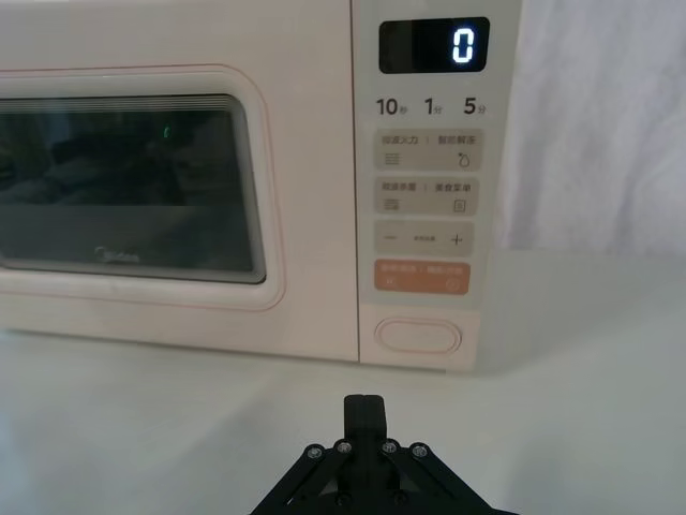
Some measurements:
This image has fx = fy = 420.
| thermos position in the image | No thermos visible |
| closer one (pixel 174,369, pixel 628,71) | Pixel 174,369 |
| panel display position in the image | 461,45 |
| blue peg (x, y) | Not found |
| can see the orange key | Yes |
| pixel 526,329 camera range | 35.4 cm |
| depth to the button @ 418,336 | 28.6 cm |
